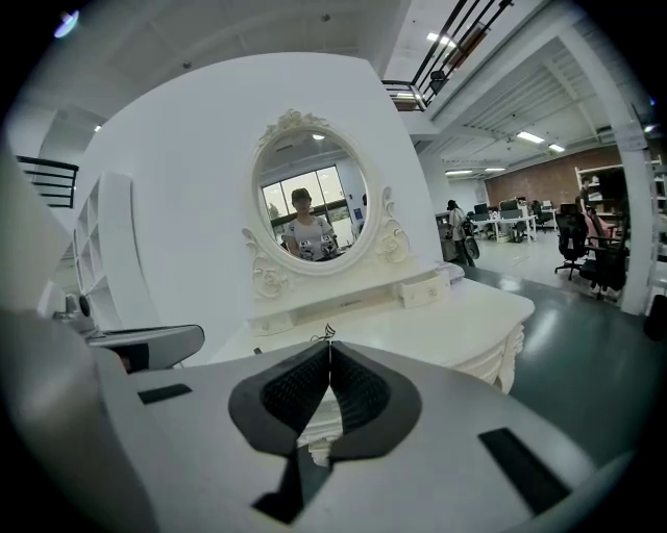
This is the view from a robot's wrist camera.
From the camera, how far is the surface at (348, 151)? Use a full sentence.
Seen from the camera, the surface at (348, 151) lies at a depth of 0.57 metres.
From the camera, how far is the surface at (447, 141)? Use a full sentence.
Seen from the camera, the surface at (447, 141) lies at a depth of 2.15 metres.
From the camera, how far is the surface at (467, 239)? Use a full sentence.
Seen from the camera, the surface at (467, 239) lies at a depth of 3.02 metres.
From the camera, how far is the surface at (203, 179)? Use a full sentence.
Seen from the camera, the surface at (203, 179) lies at a depth of 0.57 metres.
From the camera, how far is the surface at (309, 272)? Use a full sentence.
Seen from the camera, the surface at (309, 272) lies at a depth of 0.61 metres.
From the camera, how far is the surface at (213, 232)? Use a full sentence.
Seen from the camera, the surface at (213, 232) lies at a depth of 0.61 metres.
